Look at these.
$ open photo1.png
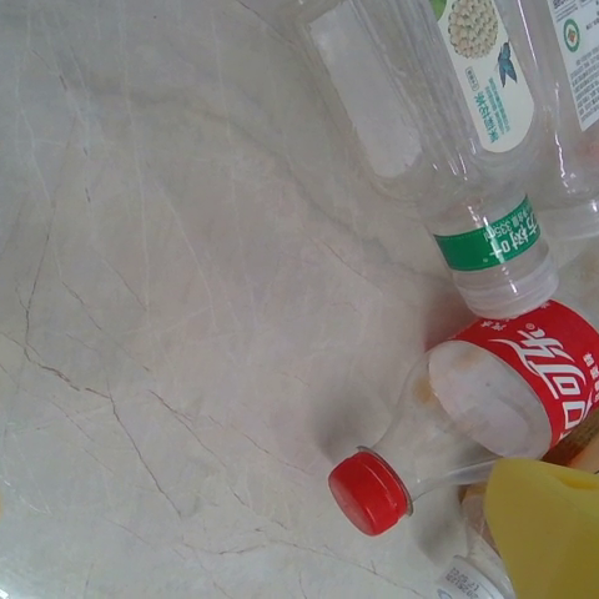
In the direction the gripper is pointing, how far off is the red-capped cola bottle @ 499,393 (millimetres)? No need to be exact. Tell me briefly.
92 millimetres more.
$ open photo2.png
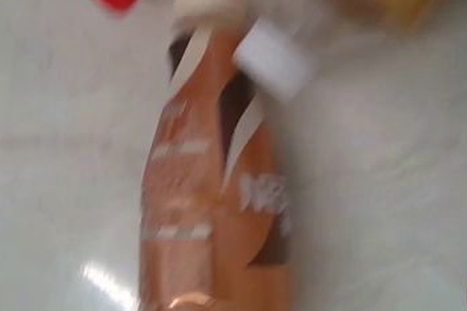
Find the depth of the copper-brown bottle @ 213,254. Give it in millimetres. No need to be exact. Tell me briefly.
175 millimetres.
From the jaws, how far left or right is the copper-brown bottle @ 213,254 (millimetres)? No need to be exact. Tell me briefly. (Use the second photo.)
Roughly 3 millimetres right for the copper-brown bottle @ 213,254.
